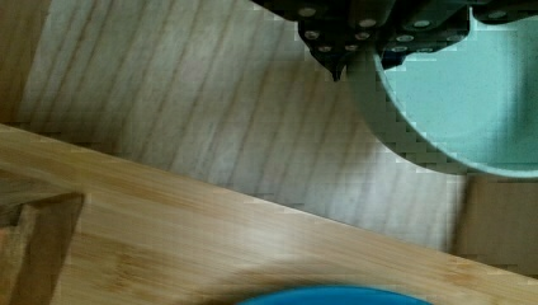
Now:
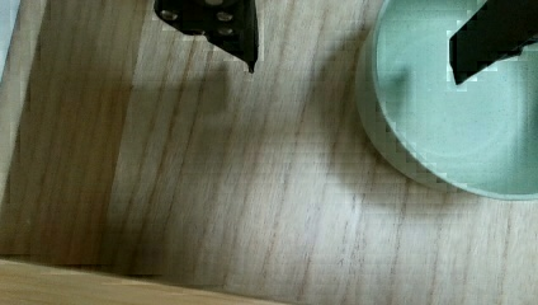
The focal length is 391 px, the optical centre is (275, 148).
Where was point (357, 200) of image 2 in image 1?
[212, 126]
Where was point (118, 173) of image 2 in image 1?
[31, 78]
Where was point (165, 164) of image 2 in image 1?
[69, 77]
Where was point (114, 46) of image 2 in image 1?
out of view
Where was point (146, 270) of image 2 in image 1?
hidden
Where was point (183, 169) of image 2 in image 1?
[82, 83]
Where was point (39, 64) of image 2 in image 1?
out of view
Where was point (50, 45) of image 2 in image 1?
out of view
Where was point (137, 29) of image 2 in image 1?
out of view
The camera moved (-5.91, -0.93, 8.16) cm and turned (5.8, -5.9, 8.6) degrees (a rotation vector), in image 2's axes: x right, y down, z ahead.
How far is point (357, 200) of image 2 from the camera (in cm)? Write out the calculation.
Same point in image 1: (212, 126)
Lens distortion: small
Corrected for the turn = (212, 126) rotated by (-5.8, 5.9, -8.6) degrees = (253, 172)
Shift in x = 253 − 357 = -104 px
Pixels from centre = 253 − 275 = -22 px
Depth = (focal length × move right − pixels from centre × move ahead) / shift = (391 × (-5.91) − (-22) × 8.16) / (-104) = (-2310.81 − (-179.52)) / (-104) = -2131.29 / (-104) = 20.5 cm
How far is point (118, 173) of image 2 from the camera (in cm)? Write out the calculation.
Same point in image 1: (31, 78)
Lens distortion: small
Corrected for the turn = (31, 78) rotated by (-5.8, 5.9, -8.6) degrees = (81, 153)
Shift in x = 81 − 118 = -37 px
Pixels from centre = 81 − 275 = -194 px
Depth = (focal length × move right − pixels from centre × move ahead) / shift = (391 × (-5.91) − (-194) × 8.16) / (-37) = (-2310.81 − (-1583.04)) / (-37) = -727.77 / (-37) = 19.7 cm
